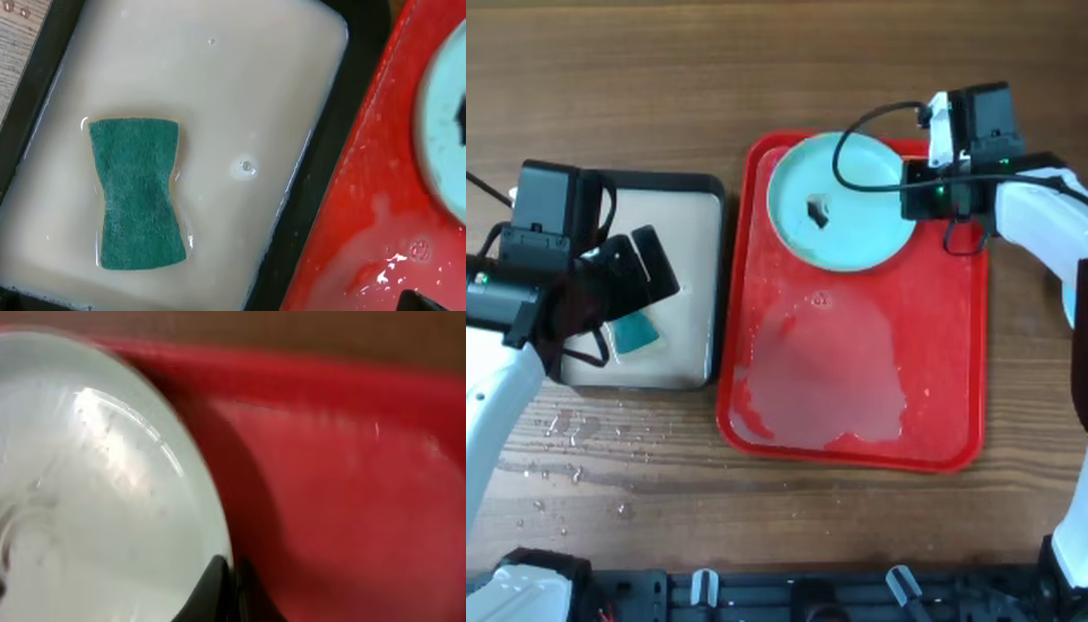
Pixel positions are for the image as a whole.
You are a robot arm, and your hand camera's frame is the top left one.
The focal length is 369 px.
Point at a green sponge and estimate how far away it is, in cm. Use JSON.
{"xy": [139, 192], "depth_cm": 23.0}
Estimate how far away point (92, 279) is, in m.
0.239
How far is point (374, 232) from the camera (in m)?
0.283
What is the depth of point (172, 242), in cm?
23.9
